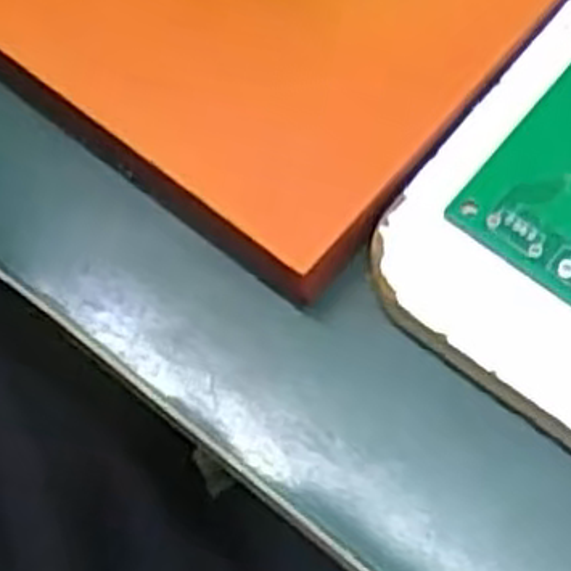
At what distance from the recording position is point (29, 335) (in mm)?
374

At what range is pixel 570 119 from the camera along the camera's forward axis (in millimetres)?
295

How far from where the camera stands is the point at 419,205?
29.5cm

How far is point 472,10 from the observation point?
0.30 meters

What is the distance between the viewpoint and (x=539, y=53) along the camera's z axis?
12.23 inches

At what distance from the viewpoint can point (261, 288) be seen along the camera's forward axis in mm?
304

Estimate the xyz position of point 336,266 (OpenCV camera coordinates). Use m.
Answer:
(0.014, -0.005, 0.298)

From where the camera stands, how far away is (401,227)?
29.3cm

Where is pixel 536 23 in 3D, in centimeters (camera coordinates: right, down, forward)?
(6.7, -7.0, 29.9)

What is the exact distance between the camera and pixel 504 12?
0.30 m

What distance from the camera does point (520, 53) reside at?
0.31 metres

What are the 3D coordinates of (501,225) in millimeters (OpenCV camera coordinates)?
(55, -15, 286)
